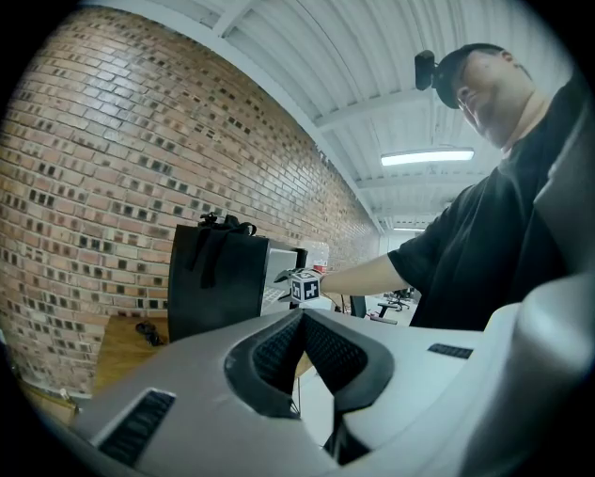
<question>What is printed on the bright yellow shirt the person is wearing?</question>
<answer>The shirt is black, not yellow.</answer>
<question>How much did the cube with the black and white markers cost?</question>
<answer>I can't tell from the photo.</answer>
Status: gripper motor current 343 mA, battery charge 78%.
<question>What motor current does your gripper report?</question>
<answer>343 mA</answer>
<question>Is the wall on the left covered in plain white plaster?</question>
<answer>No, it's brick.</answer>
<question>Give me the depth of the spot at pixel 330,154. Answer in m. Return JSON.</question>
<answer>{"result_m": 1.71}</answer>
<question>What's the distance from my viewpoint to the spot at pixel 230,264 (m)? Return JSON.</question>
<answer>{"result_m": 0.35}</answer>
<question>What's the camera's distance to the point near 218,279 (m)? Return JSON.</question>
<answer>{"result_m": 0.35}</answer>
